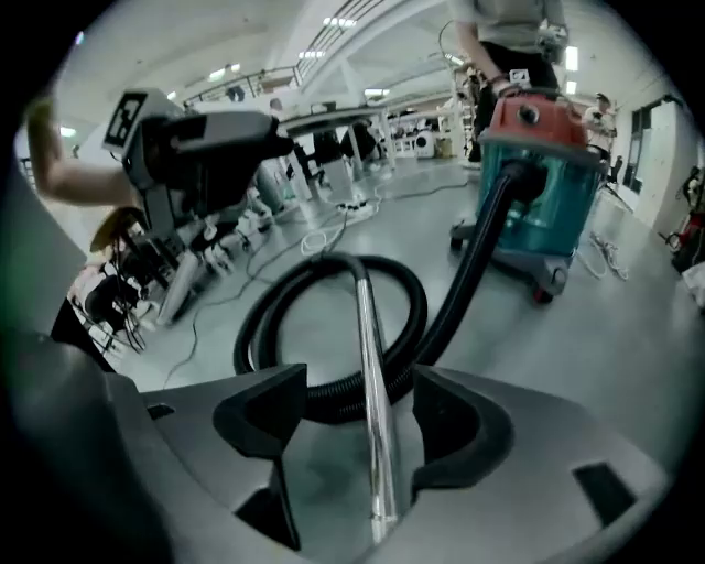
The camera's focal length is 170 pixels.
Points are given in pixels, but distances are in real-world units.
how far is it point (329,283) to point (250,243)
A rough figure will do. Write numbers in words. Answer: Eighty-nine centimetres
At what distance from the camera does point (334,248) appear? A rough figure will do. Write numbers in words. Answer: Seventy-two centimetres
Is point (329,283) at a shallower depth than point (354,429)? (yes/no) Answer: No
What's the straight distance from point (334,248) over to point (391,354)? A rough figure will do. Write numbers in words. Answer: Fifty-four centimetres
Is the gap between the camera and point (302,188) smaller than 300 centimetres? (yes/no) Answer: Yes
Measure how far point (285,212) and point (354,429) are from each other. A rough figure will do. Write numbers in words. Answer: One hundred sixty-five centimetres
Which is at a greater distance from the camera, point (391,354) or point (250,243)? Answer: Point (250,243)
